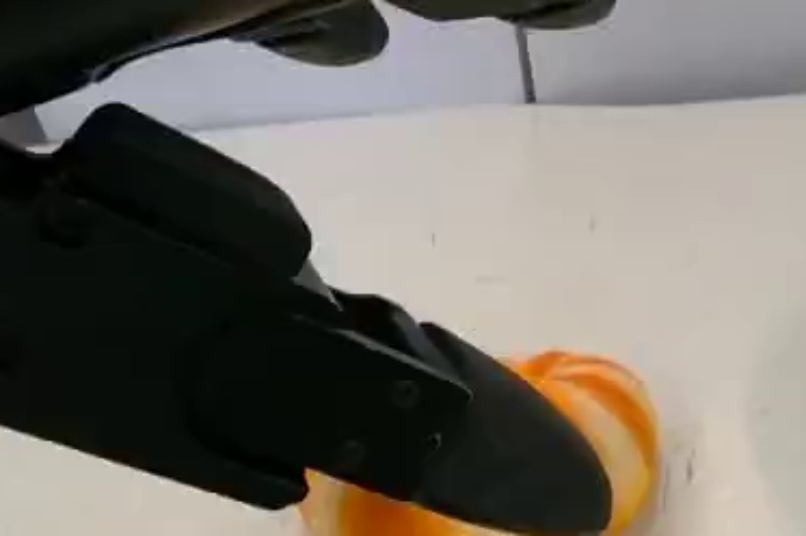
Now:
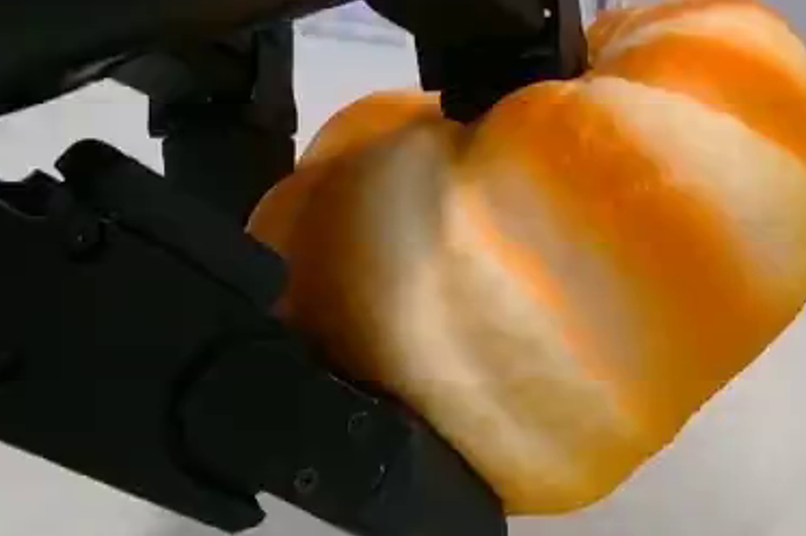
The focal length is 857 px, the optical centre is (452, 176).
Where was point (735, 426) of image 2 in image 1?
[723, 317]
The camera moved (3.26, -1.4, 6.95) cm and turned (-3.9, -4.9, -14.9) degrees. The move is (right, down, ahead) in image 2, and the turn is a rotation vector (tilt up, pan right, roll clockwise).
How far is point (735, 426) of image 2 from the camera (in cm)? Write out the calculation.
Match in image 1: (723, 317)
Lens distortion: small
With the camera's turn undone = (723, 317) rotated by (3.9, 4.9, 14.9) degrees = (762, 337)
Shift in y = 337 - 426 = -89 px
Pixels from centre = 337 - 176 = 161 px
Depth = (focal length × move down - pixels from centre × move ahead) / shift = (857 × (-1.4) - 161 × 6.95) / (-89) = (-1199.8 - 1118.95) / (-89) = -2318.75 / (-89) = 26.1 cm
